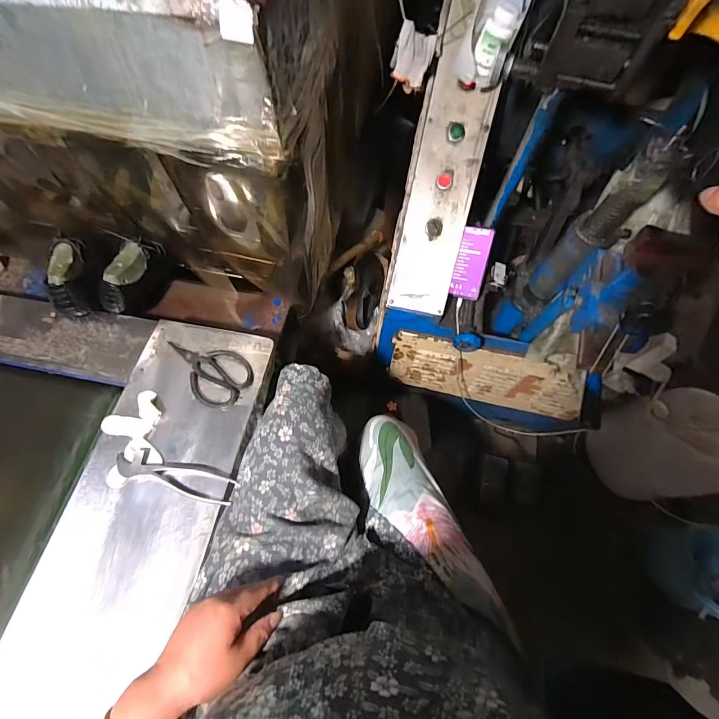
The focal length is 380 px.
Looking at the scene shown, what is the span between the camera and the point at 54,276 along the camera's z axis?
25.82 inches

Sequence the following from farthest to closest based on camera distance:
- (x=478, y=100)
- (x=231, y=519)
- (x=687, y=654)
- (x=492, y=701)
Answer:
(x=687, y=654) > (x=478, y=100) > (x=231, y=519) > (x=492, y=701)

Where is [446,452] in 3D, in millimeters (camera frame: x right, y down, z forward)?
(297, 325, 1334)

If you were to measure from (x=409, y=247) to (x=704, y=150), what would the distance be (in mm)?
483

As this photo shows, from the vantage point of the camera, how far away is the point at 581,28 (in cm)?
51.4

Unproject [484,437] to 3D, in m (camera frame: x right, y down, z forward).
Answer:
(0.416, 0.265, 1.303)

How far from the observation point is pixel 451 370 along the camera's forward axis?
1.046m

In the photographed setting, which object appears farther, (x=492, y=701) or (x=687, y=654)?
(x=687, y=654)

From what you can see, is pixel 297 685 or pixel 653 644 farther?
pixel 653 644

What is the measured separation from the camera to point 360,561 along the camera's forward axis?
0.508m

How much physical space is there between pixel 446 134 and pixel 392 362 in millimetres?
560

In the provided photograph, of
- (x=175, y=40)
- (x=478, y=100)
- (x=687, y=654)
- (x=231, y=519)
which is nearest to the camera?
(x=175, y=40)

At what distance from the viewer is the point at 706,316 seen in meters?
0.806

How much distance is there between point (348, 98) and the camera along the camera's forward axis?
0.759m

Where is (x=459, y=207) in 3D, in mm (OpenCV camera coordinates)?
(202, -312, 805)

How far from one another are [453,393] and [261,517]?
2.548 ft

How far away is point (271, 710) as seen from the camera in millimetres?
251

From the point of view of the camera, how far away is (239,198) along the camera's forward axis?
58.0 cm

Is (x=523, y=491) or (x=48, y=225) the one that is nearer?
(x=48, y=225)

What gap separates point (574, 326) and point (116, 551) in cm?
76.1

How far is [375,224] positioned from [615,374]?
965 millimetres

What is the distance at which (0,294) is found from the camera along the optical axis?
32.52 inches

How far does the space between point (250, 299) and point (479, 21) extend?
635 mm
